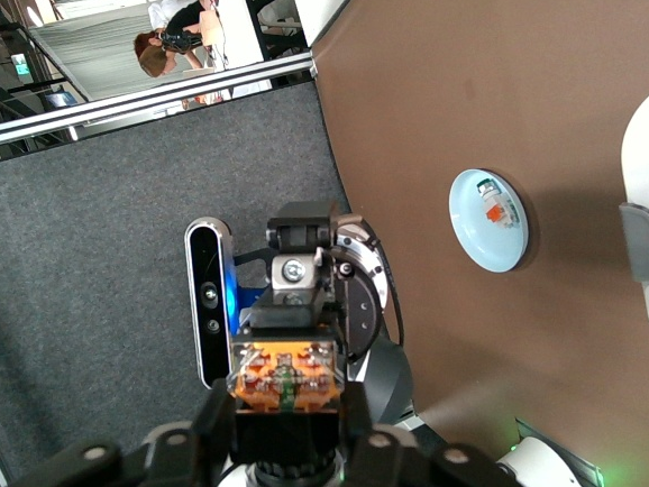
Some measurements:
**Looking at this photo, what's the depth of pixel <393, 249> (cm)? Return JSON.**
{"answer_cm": 118.2}

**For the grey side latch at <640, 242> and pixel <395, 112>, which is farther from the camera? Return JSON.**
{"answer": "pixel <395, 112>"}

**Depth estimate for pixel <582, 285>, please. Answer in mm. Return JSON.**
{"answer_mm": 611}

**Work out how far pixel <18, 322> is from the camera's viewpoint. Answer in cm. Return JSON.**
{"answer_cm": 120.5}

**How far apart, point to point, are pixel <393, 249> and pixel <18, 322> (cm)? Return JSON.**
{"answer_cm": 107.1}

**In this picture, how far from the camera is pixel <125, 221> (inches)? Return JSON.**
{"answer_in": 48.8}

